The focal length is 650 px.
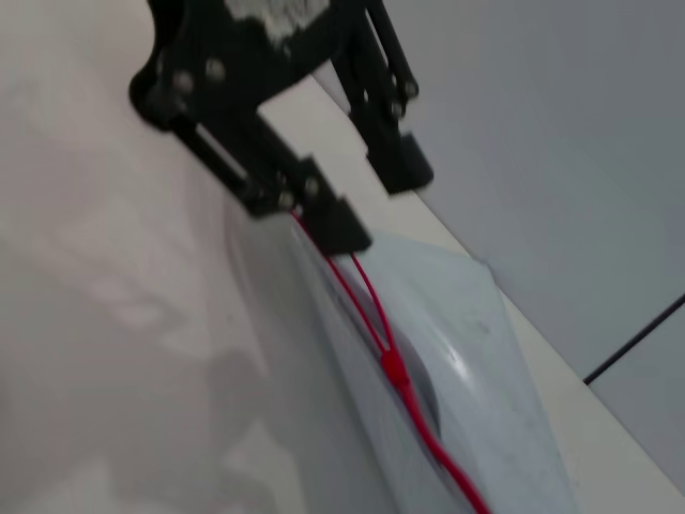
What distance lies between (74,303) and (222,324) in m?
0.07

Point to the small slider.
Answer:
(394, 369)

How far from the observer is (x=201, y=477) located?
277mm

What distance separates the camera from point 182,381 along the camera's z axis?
0.993 feet

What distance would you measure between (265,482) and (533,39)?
314mm

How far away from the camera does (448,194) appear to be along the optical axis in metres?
0.50

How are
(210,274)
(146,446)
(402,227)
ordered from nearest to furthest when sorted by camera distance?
(146,446)
(210,274)
(402,227)

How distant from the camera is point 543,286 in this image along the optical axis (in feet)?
1.50

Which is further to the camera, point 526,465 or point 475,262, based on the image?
point 475,262

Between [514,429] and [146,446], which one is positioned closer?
[146,446]

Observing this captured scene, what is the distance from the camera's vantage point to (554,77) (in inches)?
16.33

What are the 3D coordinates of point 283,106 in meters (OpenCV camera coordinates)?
(-0.052, -0.119, 0.510)

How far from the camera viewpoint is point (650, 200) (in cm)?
38.8

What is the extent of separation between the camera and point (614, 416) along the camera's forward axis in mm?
436

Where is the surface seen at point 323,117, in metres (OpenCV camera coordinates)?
(-0.021, -0.115, 0.528)

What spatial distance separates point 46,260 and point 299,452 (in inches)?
5.95

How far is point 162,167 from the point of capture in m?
0.40

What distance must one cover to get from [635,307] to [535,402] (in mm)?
86
